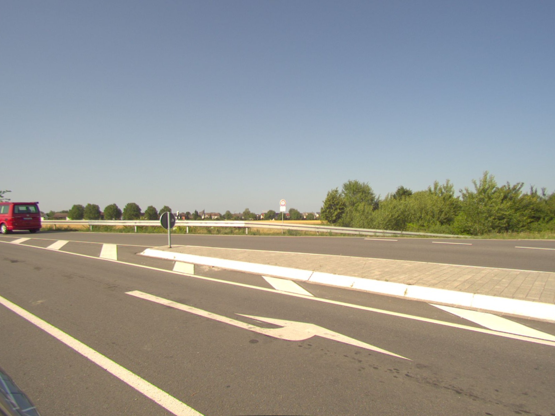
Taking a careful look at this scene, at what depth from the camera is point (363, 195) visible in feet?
225

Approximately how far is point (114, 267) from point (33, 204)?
1665 cm

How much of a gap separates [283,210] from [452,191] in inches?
747

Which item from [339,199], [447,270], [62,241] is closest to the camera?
[447,270]

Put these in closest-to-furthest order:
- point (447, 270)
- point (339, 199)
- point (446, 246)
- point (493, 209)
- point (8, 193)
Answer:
point (447, 270) → point (446, 246) → point (493, 209) → point (339, 199) → point (8, 193)

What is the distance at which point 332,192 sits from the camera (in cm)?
3497

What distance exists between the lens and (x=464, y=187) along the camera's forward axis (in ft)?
103

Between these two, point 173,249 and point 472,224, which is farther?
point 472,224

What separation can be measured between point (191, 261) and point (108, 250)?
15.9 feet

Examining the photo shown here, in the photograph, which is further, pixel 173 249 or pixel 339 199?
pixel 339 199

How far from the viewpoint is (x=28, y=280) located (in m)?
7.42

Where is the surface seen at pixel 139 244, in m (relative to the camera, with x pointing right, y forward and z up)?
(-5.97, 14.90, -1.55)

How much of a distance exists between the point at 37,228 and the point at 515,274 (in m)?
24.5

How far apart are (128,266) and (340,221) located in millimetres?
34944

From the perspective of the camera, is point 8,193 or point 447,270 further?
point 8,193

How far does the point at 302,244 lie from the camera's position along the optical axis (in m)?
14.0

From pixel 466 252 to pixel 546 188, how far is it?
2892 cm

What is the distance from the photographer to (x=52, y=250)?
12912mm

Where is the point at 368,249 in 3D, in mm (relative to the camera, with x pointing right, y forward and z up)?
(3327, 12670, -1460)

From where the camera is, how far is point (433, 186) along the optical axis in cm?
3722

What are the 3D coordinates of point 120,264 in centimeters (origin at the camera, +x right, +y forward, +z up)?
(-434, 953, -152)

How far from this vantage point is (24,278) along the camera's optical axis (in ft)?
25.2

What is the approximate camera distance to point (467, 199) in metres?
31.2
